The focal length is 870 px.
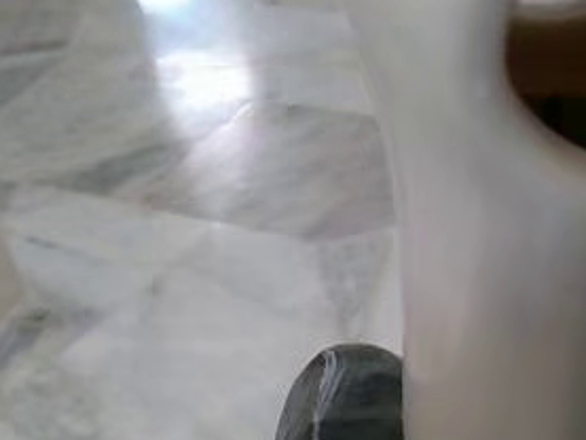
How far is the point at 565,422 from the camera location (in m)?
0.061

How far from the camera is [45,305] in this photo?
4.096 feet

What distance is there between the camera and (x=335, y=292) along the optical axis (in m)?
1.173

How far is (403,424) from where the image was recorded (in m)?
0.073

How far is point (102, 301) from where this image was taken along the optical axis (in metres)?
1.237

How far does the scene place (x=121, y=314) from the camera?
47.55 inches

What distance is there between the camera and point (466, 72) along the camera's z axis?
0.072 metres

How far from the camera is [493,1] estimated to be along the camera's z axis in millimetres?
66

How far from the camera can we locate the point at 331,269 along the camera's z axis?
1.209 metres
